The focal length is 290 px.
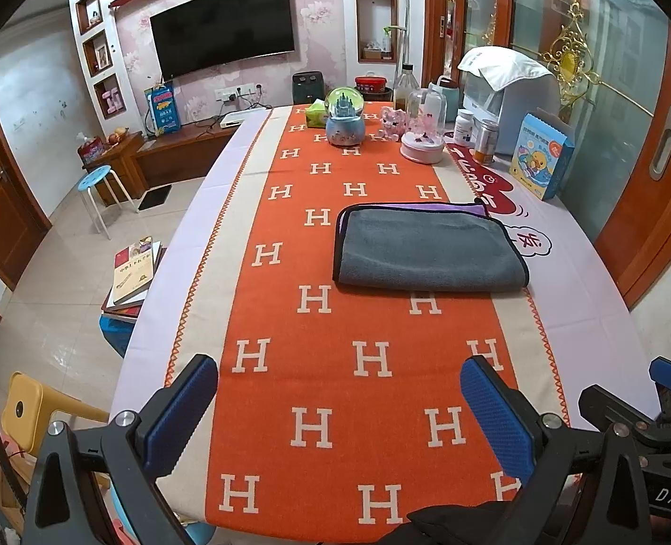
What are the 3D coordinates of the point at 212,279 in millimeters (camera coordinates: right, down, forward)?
(-193, 11, 430)

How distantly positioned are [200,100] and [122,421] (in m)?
2.597

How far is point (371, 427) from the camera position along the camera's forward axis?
28.4 centimetres

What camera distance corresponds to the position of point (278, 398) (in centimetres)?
30.9

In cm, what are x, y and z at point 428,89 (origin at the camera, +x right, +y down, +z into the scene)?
(20.9, -41.2, 53.6)

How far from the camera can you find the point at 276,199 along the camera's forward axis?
556mm

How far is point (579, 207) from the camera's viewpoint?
1.960 ft

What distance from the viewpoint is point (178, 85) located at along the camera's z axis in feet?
5.876

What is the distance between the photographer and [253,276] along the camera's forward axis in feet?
1.410

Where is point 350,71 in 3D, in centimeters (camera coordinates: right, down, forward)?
(11.1, -148.3, 177.3)

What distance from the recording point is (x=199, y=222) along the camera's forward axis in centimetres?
52.6

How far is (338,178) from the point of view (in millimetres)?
595

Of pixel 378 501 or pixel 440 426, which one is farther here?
pixel 440 426

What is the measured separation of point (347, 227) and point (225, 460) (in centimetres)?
38.2

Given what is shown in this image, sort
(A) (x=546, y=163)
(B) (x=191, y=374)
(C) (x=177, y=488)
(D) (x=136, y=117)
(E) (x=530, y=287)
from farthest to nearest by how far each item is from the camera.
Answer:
(D) (x=136, y=117) → (A) (x=546, y=163) → (E) (x=530, y=287) → (C) (x=177, y=488) → (B) (x=191, y=374)

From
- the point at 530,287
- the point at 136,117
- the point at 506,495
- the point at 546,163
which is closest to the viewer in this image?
the point at 506,495

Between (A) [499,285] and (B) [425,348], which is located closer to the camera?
(B) [425,348]

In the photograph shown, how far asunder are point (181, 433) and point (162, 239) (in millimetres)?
1925

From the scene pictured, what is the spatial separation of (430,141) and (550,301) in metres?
0.442

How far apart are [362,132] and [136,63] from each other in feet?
7.739

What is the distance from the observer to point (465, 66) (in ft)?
2.123

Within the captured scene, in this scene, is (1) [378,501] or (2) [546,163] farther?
(2) [546,163]

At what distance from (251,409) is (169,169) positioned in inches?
91.29
